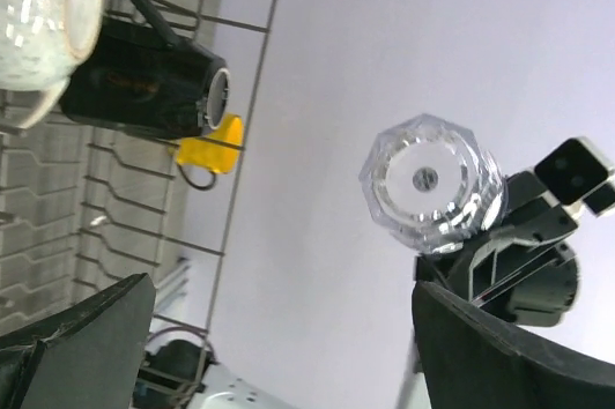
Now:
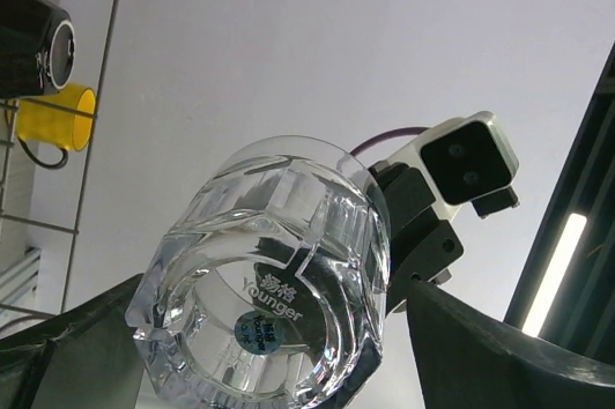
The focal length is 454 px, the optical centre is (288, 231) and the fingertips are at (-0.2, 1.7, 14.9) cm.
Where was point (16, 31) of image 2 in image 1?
[182, 81]
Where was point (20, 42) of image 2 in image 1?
[185, 90]
